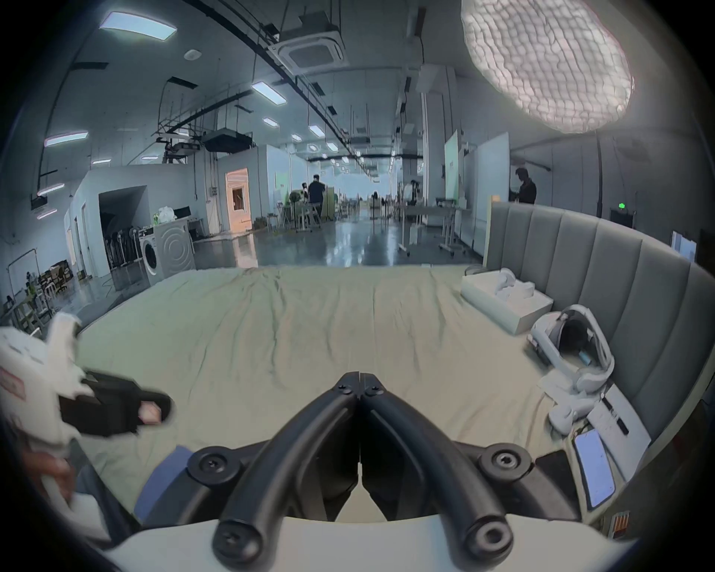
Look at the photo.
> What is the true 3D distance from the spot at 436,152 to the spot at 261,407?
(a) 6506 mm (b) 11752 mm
a
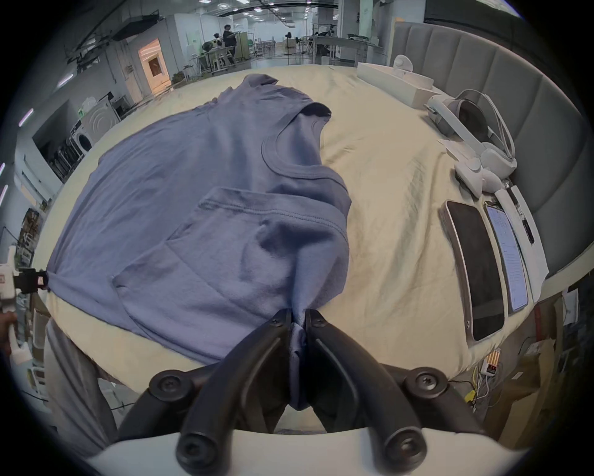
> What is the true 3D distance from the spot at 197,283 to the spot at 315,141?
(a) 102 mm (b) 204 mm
b
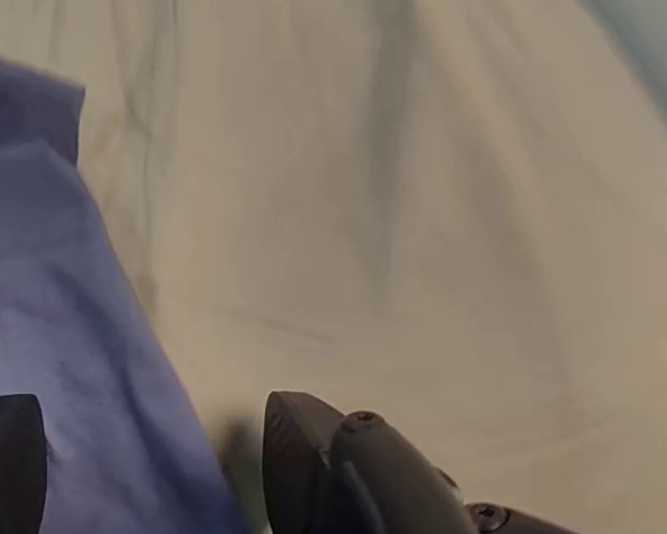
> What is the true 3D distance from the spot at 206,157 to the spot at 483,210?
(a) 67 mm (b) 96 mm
b
